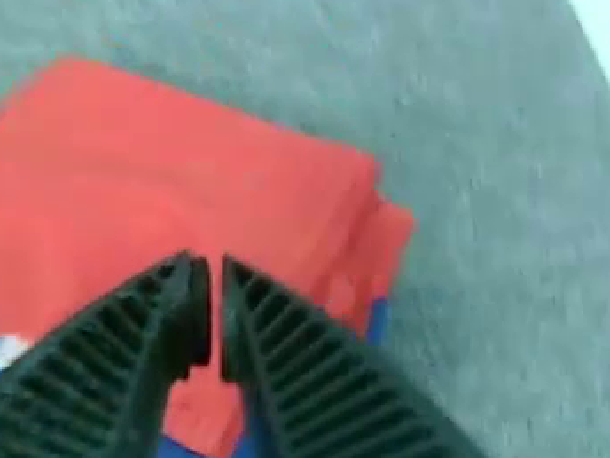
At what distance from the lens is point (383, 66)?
1.483 feet

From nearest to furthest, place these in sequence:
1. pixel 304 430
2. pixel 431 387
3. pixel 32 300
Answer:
pixel 304 430
pixel 32 300
pixel 431 387

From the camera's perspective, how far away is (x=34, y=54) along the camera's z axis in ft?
1.295

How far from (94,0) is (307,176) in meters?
0.183

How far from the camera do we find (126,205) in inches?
11.42

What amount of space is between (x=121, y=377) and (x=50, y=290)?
182 millimetres

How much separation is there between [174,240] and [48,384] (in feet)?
0.621

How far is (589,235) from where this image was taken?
1.495 ft

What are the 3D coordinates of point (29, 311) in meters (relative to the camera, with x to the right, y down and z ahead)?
(-0.092, 0.028, 0.269)

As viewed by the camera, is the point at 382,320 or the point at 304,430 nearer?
the point at 304,430

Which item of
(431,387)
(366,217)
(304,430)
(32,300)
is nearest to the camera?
(304,430)

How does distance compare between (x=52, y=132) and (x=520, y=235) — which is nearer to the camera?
(x=52, y=132)

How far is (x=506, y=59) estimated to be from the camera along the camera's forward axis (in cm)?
47.7

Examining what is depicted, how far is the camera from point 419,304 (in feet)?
1.364

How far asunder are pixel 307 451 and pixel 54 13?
363 millimetres

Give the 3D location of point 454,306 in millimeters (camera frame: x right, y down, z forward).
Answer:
(76, 39, 421)

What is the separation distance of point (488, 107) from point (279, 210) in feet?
0.686

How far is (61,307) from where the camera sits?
27.1cm

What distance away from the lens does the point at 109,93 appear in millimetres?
317

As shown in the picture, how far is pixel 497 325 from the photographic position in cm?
42.4

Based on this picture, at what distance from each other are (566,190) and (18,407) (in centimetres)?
40.9

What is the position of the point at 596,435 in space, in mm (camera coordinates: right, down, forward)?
(144, 101, 421)

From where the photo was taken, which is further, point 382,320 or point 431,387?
point 431,387
